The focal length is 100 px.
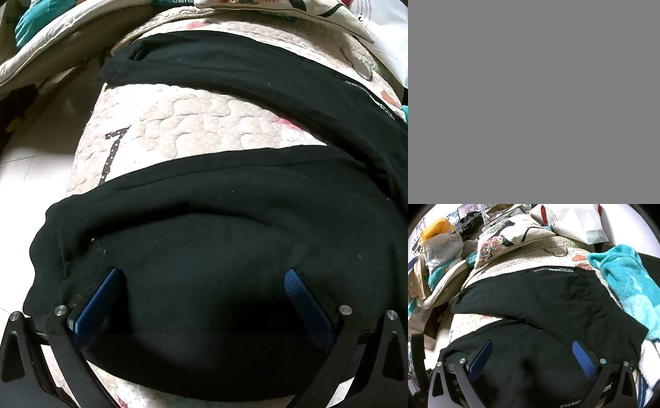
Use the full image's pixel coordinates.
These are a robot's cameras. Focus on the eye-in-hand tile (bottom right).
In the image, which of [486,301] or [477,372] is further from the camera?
[486,301]

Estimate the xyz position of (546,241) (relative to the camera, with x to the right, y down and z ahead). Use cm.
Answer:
(7.4, -39.0, 42.5)

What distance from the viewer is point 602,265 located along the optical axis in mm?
218

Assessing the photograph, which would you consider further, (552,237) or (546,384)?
(552,237)

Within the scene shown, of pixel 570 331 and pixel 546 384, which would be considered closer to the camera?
pixel 546 384

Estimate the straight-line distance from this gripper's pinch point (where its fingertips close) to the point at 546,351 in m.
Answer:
0.045

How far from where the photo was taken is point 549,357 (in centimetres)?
14.6

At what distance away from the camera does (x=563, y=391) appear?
0.342 ft

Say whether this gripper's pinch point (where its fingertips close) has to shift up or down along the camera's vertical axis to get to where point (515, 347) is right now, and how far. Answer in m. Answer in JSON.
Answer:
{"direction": "down", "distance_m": 0.028}

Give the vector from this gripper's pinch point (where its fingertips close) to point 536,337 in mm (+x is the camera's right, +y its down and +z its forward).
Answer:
(7, 11, 44)

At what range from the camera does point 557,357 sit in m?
0.144

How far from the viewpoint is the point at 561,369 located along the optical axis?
0.128 m

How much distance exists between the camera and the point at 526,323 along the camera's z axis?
19.5cm

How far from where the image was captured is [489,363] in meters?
0.151

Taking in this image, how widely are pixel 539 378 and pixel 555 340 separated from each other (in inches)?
2.83

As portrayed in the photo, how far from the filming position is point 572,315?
18.3cm

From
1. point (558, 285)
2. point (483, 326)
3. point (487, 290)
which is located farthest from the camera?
point (487, 290)

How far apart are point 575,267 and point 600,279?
92mm

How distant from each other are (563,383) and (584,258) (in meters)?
0.442

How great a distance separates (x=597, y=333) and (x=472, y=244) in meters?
0.985

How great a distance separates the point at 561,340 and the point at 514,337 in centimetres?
8.8

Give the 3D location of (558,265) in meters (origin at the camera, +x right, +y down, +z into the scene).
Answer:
(0.097, -0.174, 0.320)

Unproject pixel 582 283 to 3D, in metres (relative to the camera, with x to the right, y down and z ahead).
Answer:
(0.131, -0.076, 0.225)

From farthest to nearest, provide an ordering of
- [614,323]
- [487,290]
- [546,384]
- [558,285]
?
1. [487,290]
2. [558,285]
3. [614,323]
4. [546,384]

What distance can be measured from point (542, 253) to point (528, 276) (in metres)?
0.197

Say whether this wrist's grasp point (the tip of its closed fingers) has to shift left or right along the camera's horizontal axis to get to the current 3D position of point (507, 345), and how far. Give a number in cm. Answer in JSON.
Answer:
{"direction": "left", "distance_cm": 4.8}

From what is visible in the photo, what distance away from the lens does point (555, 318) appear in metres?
0.181
